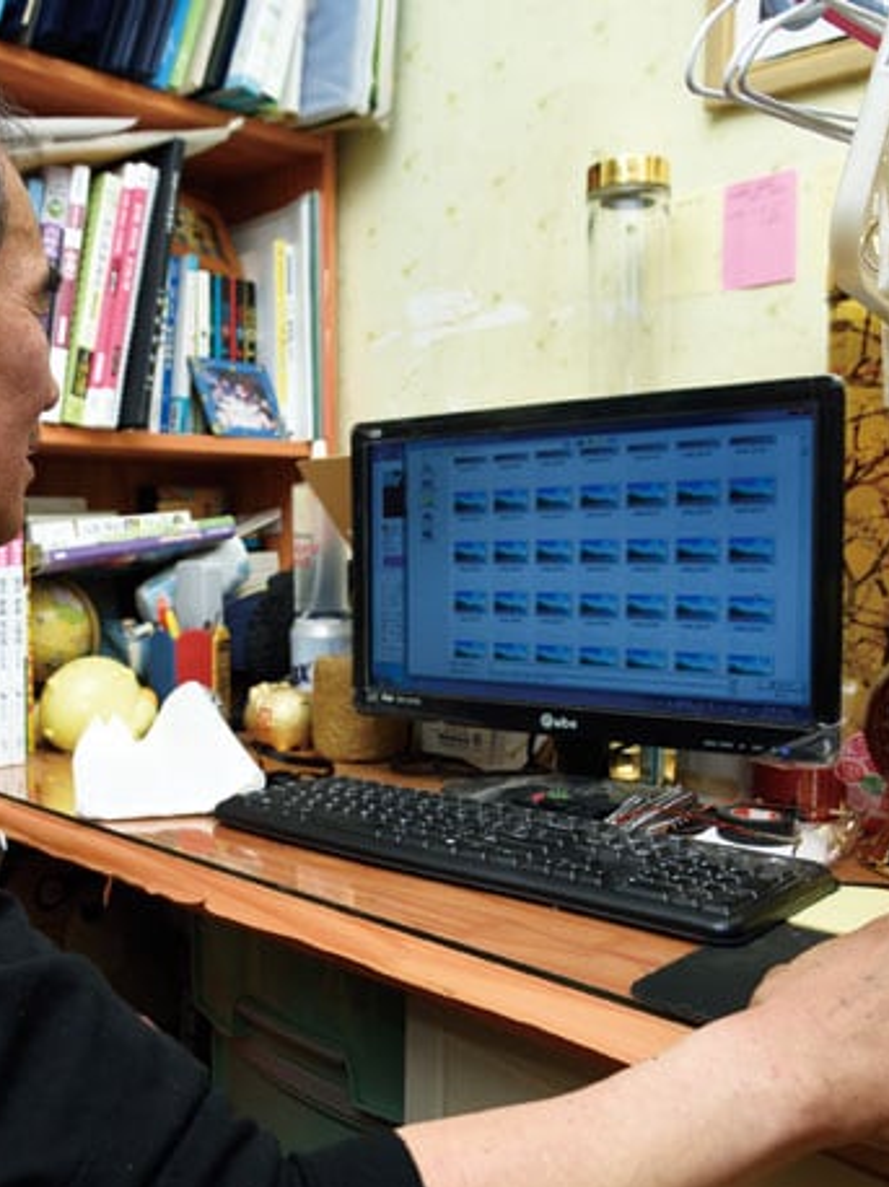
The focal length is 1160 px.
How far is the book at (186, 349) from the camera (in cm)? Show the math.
Opposite edges: (190, 253), (178, 433)
Real size ≈ 25.0 cm
Size in the image = sqrt((190 - 178)^2 + (433 - 253)^2) = 180 px
Distance = focal length * real size / size in the image = 1160 * 25.0 / 180 = 161.1 cm
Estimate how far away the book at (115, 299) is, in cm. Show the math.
Opposite edges: (140, 163), (97, 427)
Real size ≈ 34.0 cm
Size in the image = sqrt((140 - 97)^2 + (427 - 163)^2) = 267 px
Distance = focal length * real size / size in the image = 1160 * 34.0 / 267 = 147.7 cm
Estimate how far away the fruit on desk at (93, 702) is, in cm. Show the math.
Opposite edges: (38, 703), (157, 703)
Real size ≈ 14.2 cm
Size in the image = 157 - 38 = 119 px
Distance = focal length * real size / size in the image = 1160 * 14.2 / 119 = 138.4 cm
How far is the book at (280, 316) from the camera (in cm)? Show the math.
Opposite edges: (302, 194), (308, 441)
Real size ≈ 36.6 cm
Size in the image = sqrt((308 - 302)^2 + (441 - 194)^2) = 247 px
Distance = focal length * real size / size in the image = 1160 * 36.6 / 247 = 171.9 cm
